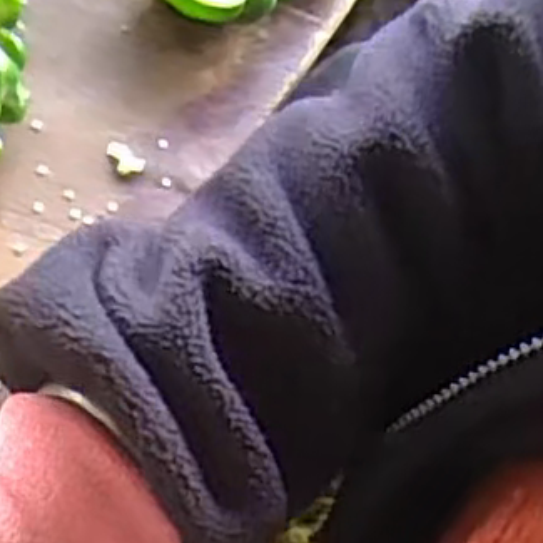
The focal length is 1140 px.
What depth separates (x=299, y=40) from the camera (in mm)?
681

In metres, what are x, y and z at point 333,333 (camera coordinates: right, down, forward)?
(0.016, 0.016, 0.305)

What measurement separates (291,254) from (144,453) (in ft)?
0.227

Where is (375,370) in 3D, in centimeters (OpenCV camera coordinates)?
(2.7, 2.6, 30.5)

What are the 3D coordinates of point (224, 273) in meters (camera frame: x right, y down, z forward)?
(-0.013, 0.001, 0.305)

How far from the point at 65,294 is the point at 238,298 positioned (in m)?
0.046

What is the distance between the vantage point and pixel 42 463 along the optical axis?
0.290 meters

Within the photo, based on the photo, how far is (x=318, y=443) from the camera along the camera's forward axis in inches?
12.36

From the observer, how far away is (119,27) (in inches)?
26.41

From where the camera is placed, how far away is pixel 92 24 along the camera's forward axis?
2.200ft

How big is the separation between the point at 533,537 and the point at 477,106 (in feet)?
0.376

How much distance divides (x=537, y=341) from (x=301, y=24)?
46.2 centimetres

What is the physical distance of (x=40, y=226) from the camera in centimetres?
58.6

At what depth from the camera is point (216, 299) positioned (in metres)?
0.300

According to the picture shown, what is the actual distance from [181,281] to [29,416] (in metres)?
0.055

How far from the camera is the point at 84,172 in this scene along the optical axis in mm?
612

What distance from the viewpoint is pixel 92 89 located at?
645mm
